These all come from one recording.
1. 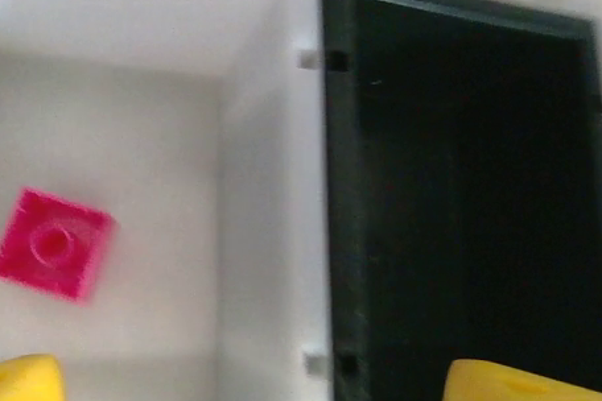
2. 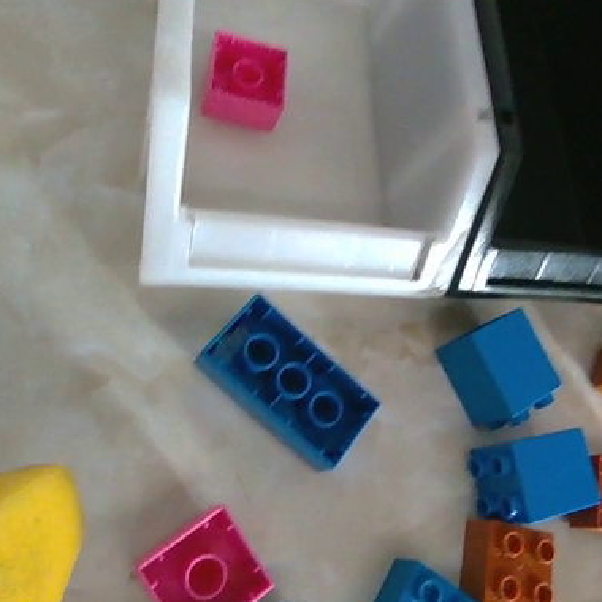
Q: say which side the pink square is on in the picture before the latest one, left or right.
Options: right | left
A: left
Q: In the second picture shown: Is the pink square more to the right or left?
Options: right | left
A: left
